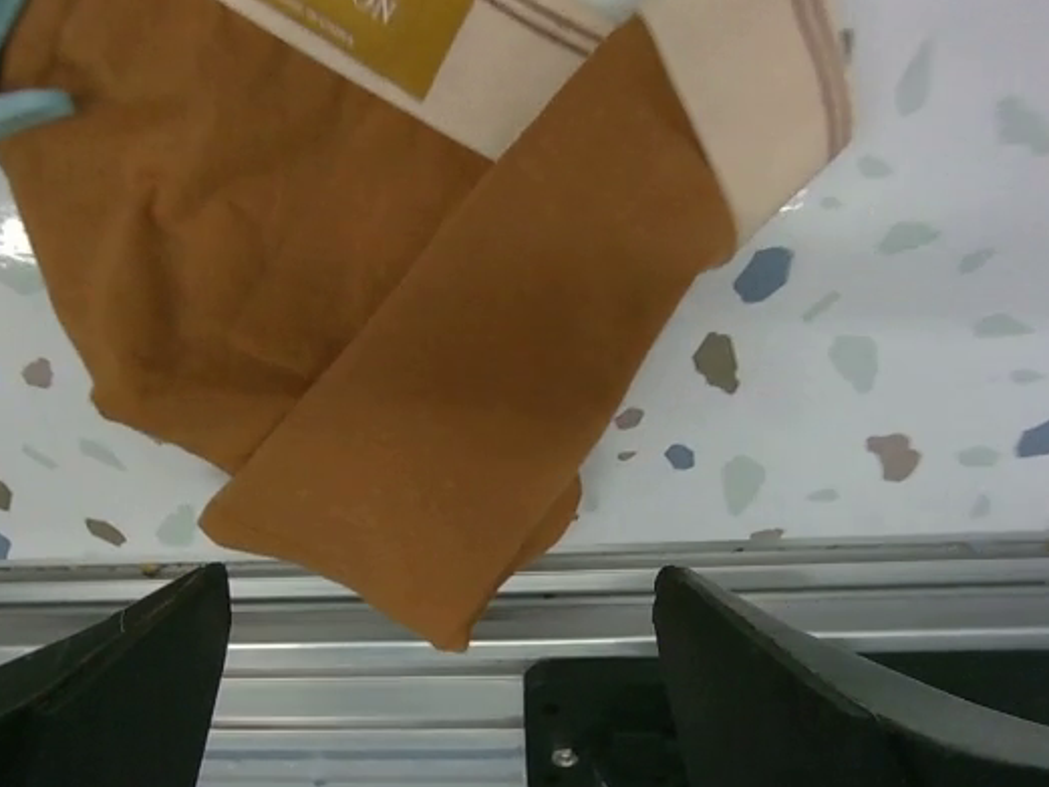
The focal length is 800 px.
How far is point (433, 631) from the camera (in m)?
0.235
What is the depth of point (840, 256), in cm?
19.9
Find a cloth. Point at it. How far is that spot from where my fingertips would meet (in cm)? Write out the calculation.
Where the fingertips would meet: pixel (441, 586), depth ~ 14.9 cm
Cloth: pixel (389, 302), depth ~ 17.8 cm
Ahead = object depth - fingertip depth = 17.8 - 14.9 = 2.9 cm
Right of the fingertips ~ -1.2 cm
Down from the fingertips ~ -6.0 cm
Distance = sqrt(ahead**2 + right**2 + down**2) = sqrt(2.9**2 + (-1.2)**2 + (-6.0)**2) = 6.8 cm
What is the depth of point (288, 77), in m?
0.174
